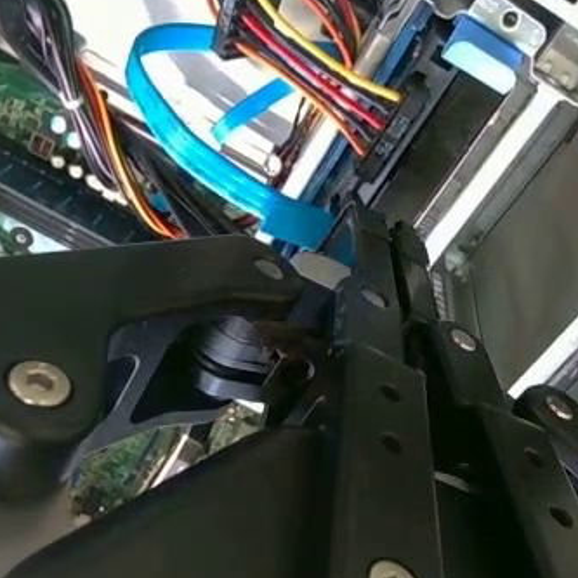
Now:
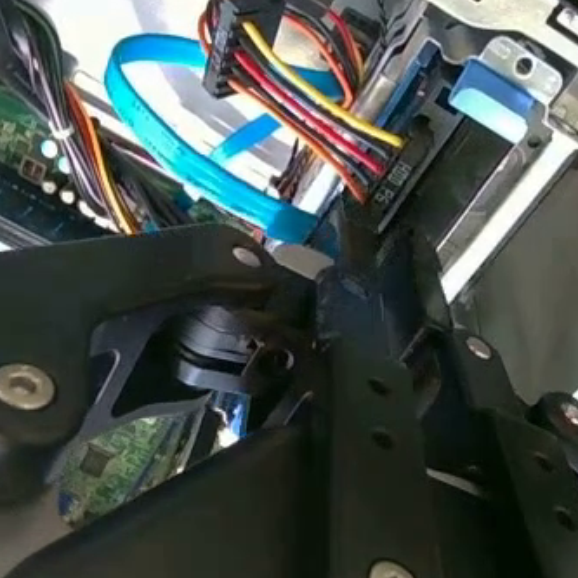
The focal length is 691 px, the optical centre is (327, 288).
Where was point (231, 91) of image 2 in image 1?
[238, 53]
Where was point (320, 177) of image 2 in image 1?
[320, 134]
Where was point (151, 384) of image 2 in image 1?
on the gripper
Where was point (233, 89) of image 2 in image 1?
[240, 51]
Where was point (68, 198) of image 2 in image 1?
[76, 173]
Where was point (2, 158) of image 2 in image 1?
[12, 135]
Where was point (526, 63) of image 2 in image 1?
[513, 16]
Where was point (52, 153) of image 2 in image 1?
[61, 129]
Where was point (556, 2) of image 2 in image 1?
out of view
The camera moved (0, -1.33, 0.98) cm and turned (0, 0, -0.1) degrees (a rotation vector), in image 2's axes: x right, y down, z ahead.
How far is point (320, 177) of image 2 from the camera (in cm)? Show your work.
Match in image 1: (320, 134)
Lens distortion: small
Corrected for the turn = (320, 134) rotated by (0, 0, 0.1) degrees = (320, 134)
Shift in y = 134 - 177 = -43 px
Pixels from centre = 134 - 288 = -154 px
Depth = (focal length * move down - pixels from centre * move ahead) / shift = (691 * (-1.33) - (-154) * 0.98) / (-43) = (-919.03 - (-150.92)) / (-43) = -768.11 / (-43) = 17.9 cm
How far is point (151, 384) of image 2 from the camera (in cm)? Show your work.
Match in image 1: it moves with the camera, so can't triangulate
Depth by eye: about 10.6 cm
